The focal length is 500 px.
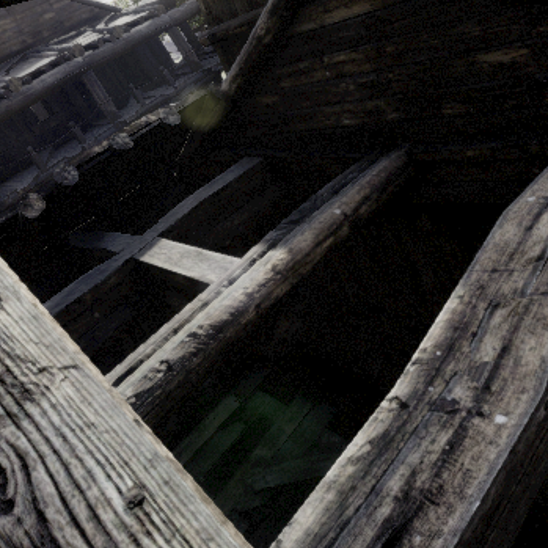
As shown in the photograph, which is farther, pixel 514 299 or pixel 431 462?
pixel 514 299

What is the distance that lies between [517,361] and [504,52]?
9.73ft

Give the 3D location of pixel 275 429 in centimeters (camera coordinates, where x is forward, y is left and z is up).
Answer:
(962, 5, -264)

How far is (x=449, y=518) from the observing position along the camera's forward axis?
7.67 feet

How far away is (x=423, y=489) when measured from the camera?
2457 mm

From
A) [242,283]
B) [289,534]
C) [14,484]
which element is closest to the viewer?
[14,484]

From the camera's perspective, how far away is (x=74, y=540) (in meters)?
1.12

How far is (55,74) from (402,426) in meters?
14.7

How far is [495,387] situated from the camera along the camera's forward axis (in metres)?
2.73

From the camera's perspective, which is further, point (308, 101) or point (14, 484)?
point (308, 101)

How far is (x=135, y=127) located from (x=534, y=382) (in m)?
5.23

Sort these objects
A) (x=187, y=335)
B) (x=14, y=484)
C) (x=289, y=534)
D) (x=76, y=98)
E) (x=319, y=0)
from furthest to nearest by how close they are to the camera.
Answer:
(x=76, y=98) → (x=319, y=0) → (x=187, y=335) → (x=289, y=534) → (x=14, y=484)

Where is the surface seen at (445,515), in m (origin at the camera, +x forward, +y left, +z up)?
(2.36, -0.67, -0.94)

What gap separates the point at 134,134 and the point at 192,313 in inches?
123

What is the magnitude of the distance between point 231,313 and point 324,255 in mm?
1114

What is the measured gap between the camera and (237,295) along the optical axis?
14.0 ft

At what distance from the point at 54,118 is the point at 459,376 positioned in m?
16.4

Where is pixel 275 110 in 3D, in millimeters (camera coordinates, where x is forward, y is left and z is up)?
(6560, -13, 2225)

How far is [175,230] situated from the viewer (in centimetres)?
603

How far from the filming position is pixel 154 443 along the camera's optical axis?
4.52ft

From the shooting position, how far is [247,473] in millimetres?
9096

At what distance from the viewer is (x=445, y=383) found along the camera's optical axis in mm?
2839

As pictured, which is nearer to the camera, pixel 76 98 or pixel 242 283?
pixel 242 283
